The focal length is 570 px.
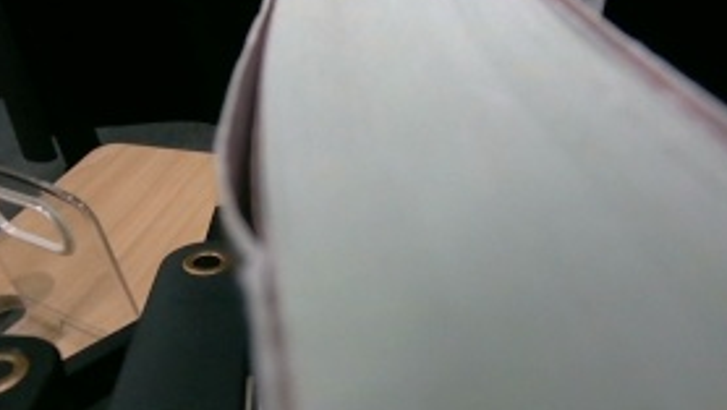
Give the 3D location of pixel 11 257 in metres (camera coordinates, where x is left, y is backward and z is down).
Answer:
(0.237, -0.362, 0.035)

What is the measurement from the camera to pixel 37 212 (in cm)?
31.0

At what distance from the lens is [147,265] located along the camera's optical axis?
45.3 cm

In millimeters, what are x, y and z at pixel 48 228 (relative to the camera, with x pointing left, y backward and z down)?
(183, -315, 14)

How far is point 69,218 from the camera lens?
0.976 feet

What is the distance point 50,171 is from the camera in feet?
5.639

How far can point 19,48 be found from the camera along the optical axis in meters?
1.257

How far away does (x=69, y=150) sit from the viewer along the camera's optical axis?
145.2 centimetres

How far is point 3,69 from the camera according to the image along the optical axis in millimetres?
1300

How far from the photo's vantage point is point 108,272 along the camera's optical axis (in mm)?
315

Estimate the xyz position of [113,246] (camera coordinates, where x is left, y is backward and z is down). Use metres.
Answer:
(0.217, -0.476, 0.036)

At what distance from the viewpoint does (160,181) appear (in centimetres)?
54.9
